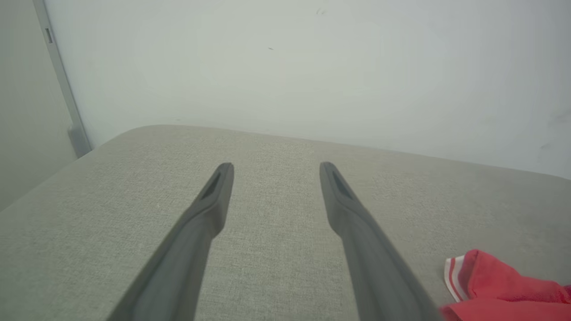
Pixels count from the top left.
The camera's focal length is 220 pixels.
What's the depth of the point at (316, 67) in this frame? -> 0.570 m
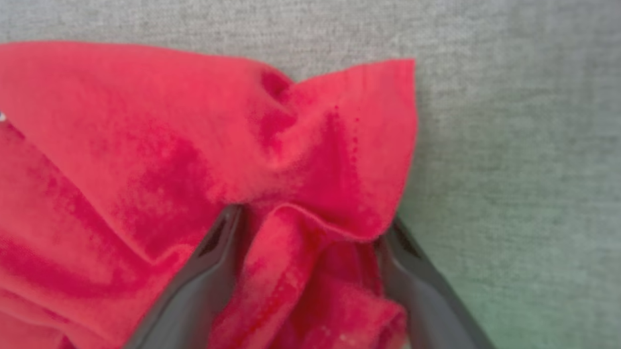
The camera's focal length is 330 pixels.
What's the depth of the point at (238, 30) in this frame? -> 0.095 m
